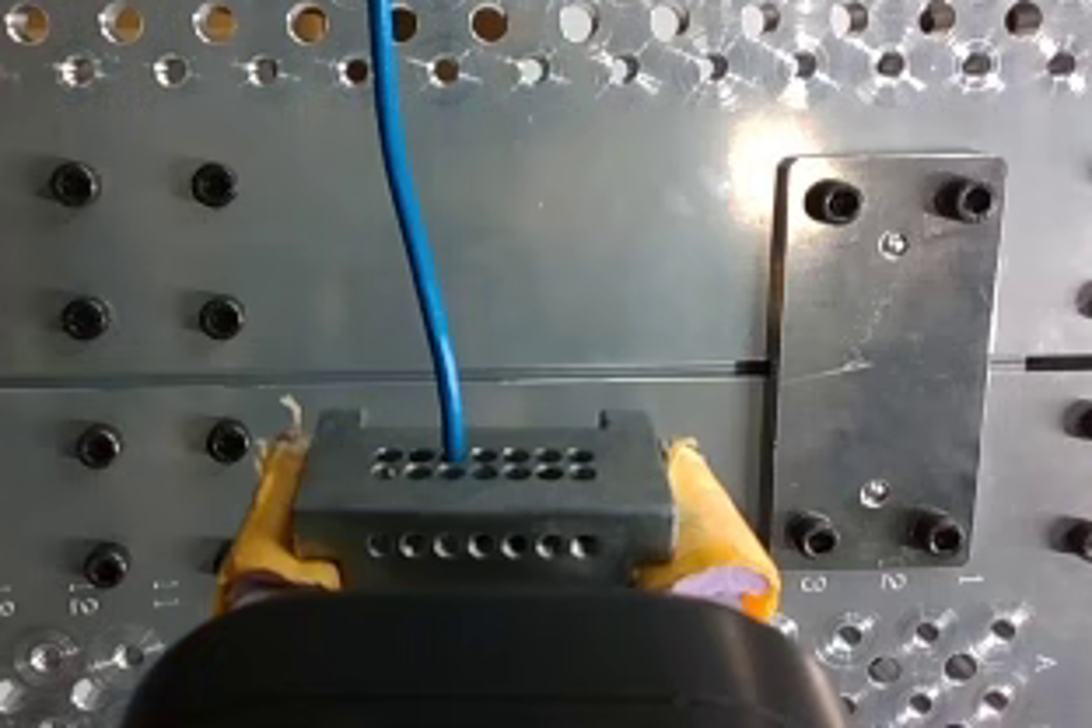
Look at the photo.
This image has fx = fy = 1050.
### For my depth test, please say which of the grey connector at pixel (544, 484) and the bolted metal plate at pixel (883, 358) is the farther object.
The bolted metal plate

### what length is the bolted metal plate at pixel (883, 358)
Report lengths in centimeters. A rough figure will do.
10 cm

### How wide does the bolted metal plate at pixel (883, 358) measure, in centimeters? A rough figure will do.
5 cm

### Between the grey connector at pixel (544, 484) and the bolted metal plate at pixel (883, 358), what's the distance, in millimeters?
162 mm

